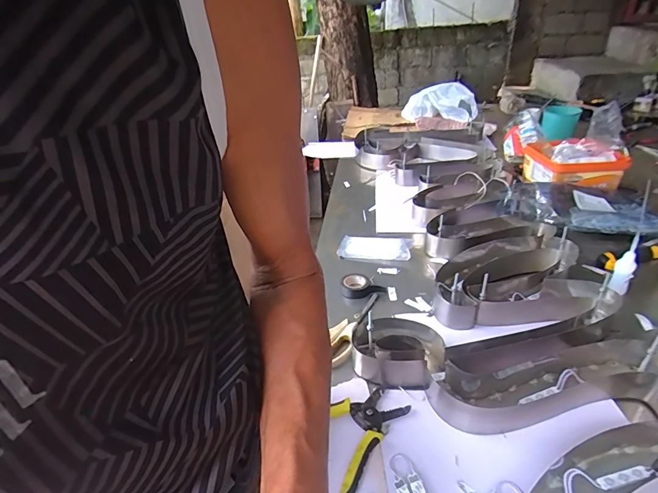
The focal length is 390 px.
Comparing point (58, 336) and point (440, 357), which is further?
point (440, 357)

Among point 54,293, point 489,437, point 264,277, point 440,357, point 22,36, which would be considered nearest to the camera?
point 22,36

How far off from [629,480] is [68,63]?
1.980 feet

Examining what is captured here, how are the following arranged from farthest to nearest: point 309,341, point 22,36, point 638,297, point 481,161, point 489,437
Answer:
point 481,161, point 638,297, point 489,437, point 309,341, point 22,36

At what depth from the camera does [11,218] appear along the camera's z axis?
0.486ft

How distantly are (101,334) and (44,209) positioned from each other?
6.8cm

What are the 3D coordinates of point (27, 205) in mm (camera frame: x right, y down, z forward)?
(-116, -16, 151)

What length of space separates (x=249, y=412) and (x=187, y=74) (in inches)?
9.17

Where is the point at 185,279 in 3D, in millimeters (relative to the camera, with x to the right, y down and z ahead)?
(-89, 21, 243)

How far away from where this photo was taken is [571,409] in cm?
50.7

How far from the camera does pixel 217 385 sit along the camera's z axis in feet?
0.927

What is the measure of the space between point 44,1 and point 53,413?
0.595 feet

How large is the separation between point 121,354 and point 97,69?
0.138 m

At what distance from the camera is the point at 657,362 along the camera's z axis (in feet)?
1.808

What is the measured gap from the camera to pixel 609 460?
44.5cm

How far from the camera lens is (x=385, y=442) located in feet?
1.585

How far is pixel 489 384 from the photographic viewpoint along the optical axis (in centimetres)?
53.8

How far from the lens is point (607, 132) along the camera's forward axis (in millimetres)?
1513

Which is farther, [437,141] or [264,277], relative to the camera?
[437,141]

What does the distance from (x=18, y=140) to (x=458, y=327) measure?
0.628 meters

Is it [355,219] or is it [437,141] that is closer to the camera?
[355,219]

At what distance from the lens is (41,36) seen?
14.2 centimetres

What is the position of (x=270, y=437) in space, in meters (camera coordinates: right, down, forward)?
(-0.042, 0.138, 0.283)
